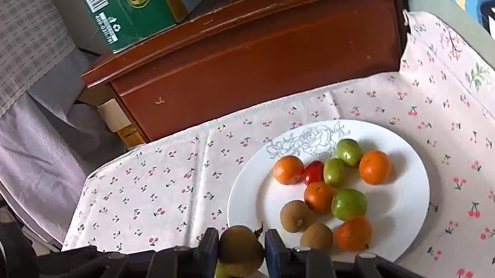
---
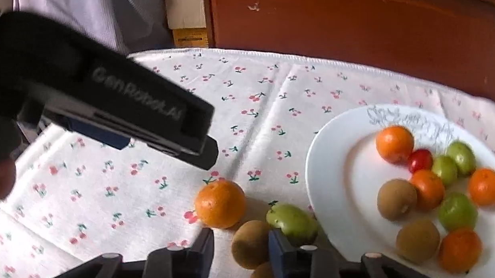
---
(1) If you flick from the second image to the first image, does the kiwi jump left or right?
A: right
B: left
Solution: B
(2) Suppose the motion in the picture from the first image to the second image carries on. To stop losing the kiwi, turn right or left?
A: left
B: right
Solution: B
